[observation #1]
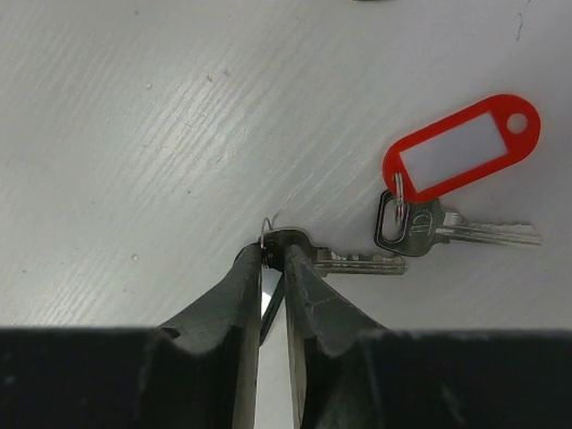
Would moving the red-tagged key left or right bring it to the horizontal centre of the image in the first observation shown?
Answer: left
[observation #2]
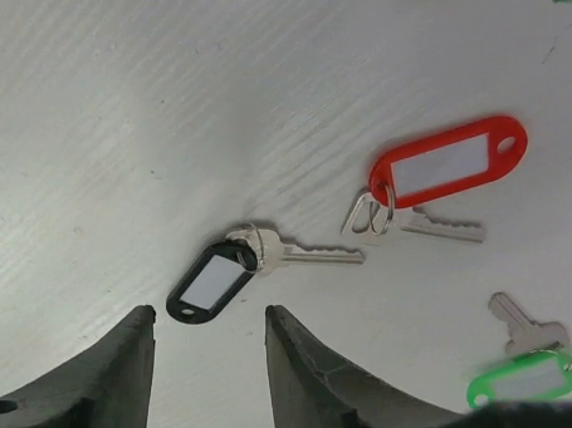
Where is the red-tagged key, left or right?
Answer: right
